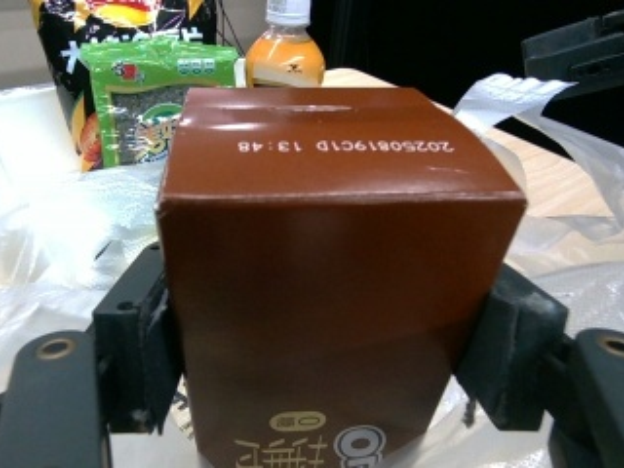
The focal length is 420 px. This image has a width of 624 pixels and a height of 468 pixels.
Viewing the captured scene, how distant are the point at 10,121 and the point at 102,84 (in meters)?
0.12

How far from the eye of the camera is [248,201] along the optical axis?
6.0cm

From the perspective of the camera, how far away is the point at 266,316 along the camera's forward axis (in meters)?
0.07

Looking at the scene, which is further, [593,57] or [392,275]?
[593,57]

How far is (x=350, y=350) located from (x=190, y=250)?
0.119ft

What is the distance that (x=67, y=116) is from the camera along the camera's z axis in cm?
33.1

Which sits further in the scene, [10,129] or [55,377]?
[10,129]

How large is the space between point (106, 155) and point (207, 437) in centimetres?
26.7

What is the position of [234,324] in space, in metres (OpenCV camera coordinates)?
(-0.014, 0.016, 0.073)

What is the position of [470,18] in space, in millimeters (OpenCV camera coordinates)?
(428, -585, 1183)

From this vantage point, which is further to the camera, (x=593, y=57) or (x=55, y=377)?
(x=593, y=57)

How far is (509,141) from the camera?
55.0cm

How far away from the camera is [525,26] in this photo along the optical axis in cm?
107.5

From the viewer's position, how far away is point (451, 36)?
4.111 ft

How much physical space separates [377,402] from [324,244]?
1.72 inches

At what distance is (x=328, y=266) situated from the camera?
68 millimetres

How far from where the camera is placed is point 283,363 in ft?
0.26

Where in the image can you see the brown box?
(336, 272)
